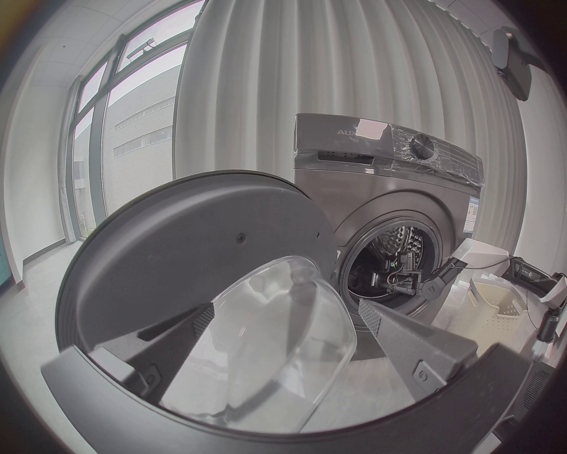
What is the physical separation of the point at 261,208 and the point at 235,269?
0.052m

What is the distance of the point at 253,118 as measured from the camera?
24.34 inches

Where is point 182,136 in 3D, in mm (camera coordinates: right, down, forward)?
(-537, -481, 661)

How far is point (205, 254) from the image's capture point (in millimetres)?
93

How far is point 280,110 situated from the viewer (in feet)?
2.051

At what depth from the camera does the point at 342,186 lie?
1.010ft

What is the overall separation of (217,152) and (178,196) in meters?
0.727

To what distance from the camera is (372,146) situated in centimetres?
26.7

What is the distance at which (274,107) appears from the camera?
0.622 m

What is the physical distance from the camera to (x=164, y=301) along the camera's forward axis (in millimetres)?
74

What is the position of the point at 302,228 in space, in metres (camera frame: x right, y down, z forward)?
(0.023, 0.002, 0.178)

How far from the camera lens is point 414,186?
11.00 inches

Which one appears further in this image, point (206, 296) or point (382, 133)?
point (382, 133)

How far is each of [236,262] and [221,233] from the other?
0.089 ft

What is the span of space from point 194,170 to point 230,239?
838mm

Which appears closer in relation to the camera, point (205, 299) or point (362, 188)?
point (205, 299)

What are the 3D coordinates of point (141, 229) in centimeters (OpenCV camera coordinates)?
(-7.6, 0.1, 6.5)

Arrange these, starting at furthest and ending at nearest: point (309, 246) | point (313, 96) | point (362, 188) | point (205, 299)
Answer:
point (313, 96), point (362, 188), point (309, 246), point (205, 299)

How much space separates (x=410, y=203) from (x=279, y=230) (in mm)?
348

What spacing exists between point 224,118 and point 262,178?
74.5 centimetres

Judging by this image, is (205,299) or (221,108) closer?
(205,299)

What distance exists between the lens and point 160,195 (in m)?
0.079

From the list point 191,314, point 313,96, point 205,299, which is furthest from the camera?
point 313,96
